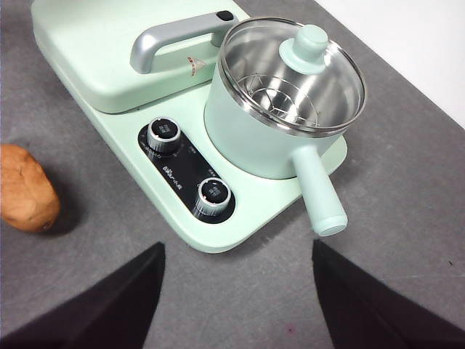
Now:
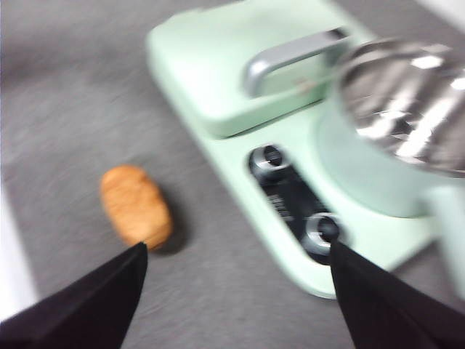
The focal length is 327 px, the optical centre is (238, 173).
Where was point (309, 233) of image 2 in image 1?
[201, 197]
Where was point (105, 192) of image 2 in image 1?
out of view
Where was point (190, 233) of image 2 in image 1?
[82, 212]
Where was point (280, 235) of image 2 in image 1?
[174, 202]
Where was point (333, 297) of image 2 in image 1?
[224, 252]
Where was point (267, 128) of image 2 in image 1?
[160, 105]
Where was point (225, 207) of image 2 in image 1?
[121, 184]
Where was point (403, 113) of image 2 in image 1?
[280, 92]
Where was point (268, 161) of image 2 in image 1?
[160, 134]
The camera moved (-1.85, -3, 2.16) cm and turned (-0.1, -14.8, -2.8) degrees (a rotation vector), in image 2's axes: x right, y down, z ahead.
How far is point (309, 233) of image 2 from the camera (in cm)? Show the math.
Same point in image 1: (201, 197)
Lens distortion: small
Without the rotation = (201, 197) rotated by (0.1, 14.8, 2.8) degrees = (285, 197)
Disparity in y = 197 - 233 = -36 px
Pixels from centre = 197 - 173 = 24 px
Depth = (focal length * move down - pixels from centre * move ahead) / disparity = (327 * (-3) - 24 * 2.16) / (-36) = (-981 - 51.84) / (-36) = -1032.84 / (-36) = 28.7 cm
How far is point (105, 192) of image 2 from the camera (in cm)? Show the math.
Same point in image 1: out of view, so can't triangulate
Depth by eye ≈ 31.5 cm
